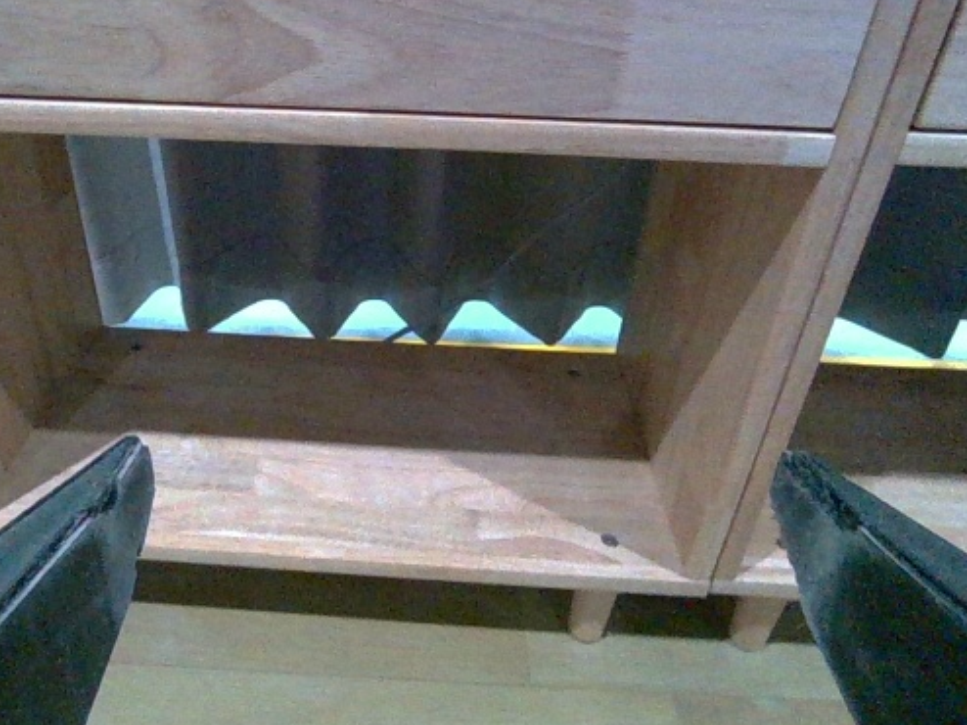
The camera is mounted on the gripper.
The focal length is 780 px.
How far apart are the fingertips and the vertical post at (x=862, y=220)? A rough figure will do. 40cm
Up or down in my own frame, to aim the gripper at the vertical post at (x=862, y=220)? down
